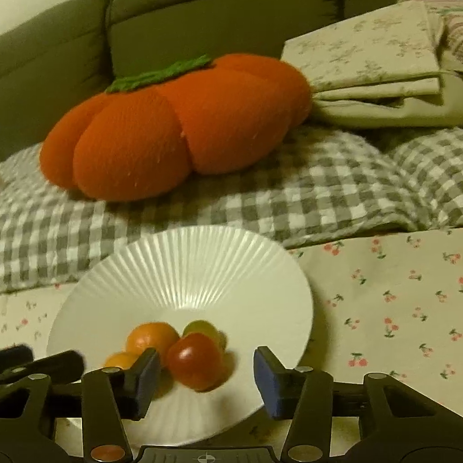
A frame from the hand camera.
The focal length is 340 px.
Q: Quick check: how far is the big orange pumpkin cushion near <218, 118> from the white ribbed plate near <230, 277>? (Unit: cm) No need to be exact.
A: Around 15 cm.
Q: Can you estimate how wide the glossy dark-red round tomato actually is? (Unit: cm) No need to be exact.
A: About 4 cm, judging by the image.
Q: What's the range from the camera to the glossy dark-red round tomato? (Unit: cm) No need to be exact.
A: Approximately 21 cm.
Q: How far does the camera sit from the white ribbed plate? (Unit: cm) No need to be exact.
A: About 29 cm.
